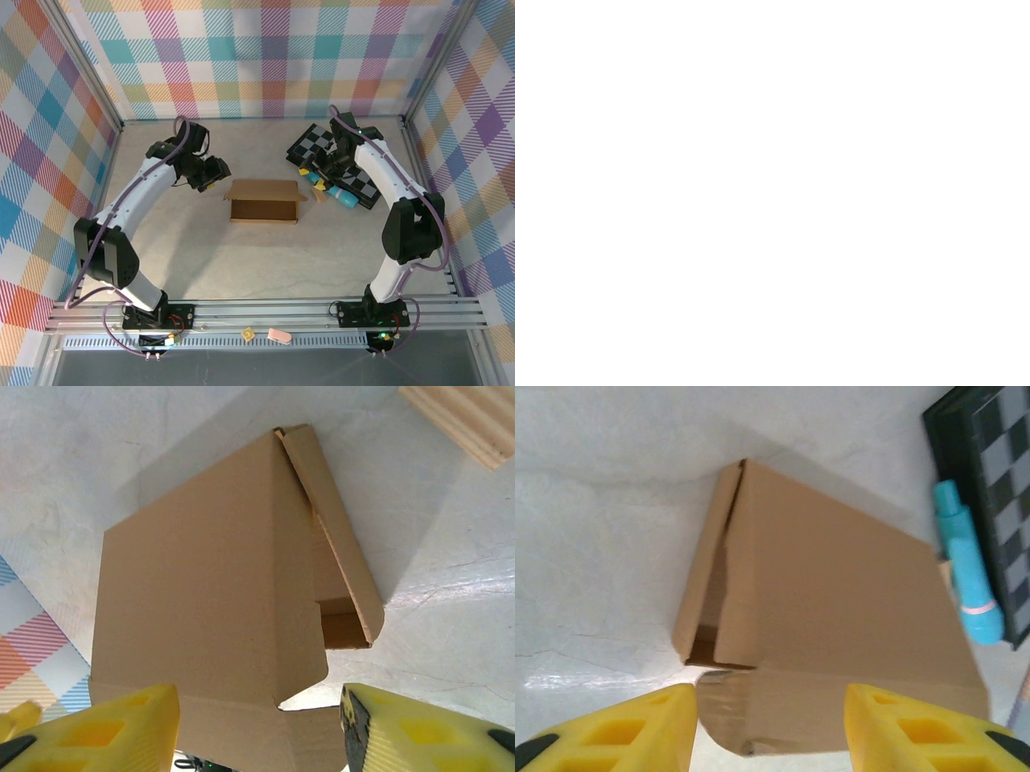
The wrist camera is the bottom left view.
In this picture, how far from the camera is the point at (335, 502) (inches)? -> 7.8 in
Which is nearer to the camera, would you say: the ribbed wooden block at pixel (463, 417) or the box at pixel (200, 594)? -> the ribbed wooden block
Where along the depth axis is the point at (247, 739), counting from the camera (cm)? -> 15.1 cm
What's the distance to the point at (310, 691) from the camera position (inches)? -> 13.1 in
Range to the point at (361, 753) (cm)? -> 7.6 cm
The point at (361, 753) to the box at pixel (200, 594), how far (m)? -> 0.130 m
